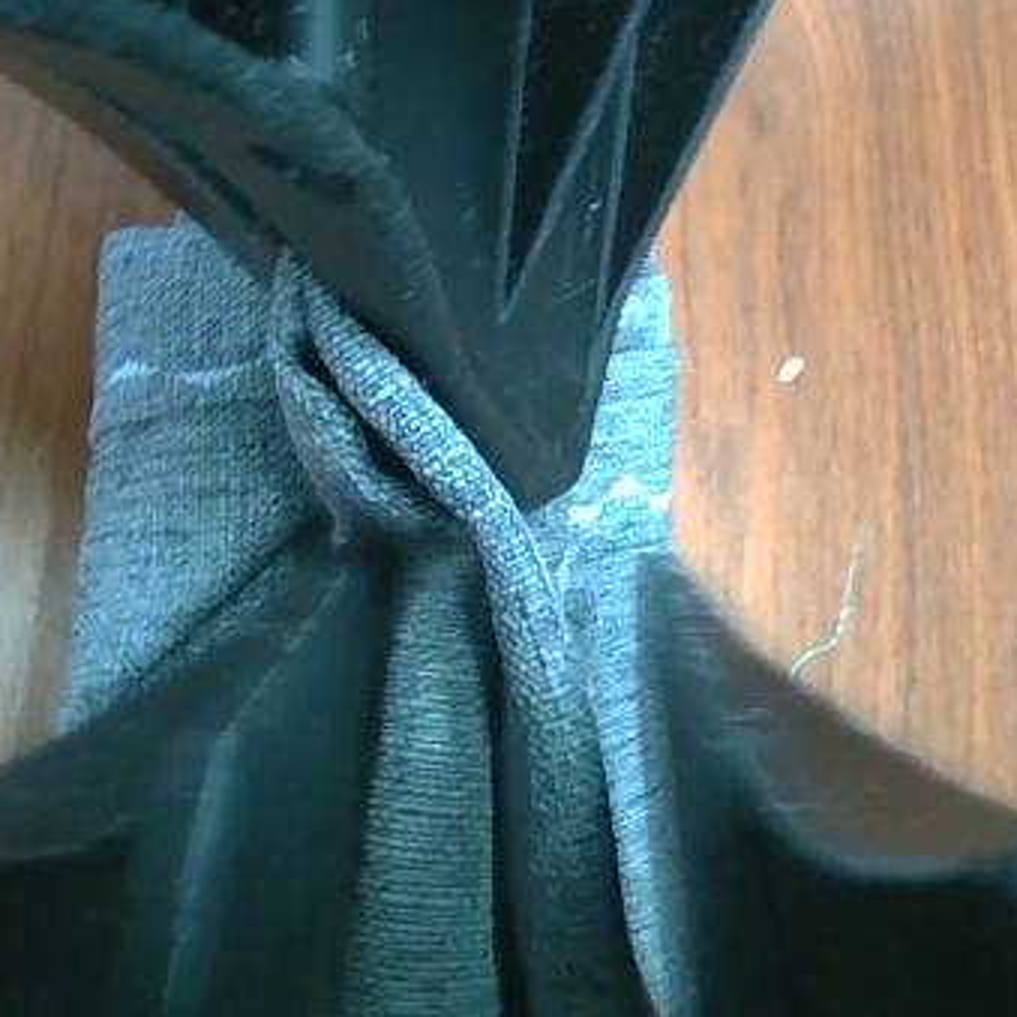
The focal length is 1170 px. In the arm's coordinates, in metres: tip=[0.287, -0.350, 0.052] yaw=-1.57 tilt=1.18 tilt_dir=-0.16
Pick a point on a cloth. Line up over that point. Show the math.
Cloth: pixel (247, 406)
Spot straight below the gripper: (506, 577)
Gap right in the picture ≈ -0.033 m
Gap up in the picture ≈ 0.021 m
Picture right, in the arm's axes = (cos(yaw), sin(yaw)) = (cos(-1.57), sin(-1.57)) = (0.001, -1.000)
Picture up, in the arm's axes = (-sin(yaw), cos(yaw)) = (1.000, 0.001)
Move = gap right * picture right + gap up * picture up = -0.033 * (0.001, -1.000) + 0.021 * (1.000, 0.001) = (0.021, 0.033) m
Goal = tip + move = (0.287, -0.350) + (0.021, 0.033) = (0.308, -0.317) m
Distance to move = sqrt(0.021^2 + 0.033^2) = 0.039 m
Lined up to begin with (within 0.02 m)? 0.039 >= 0.02, so no
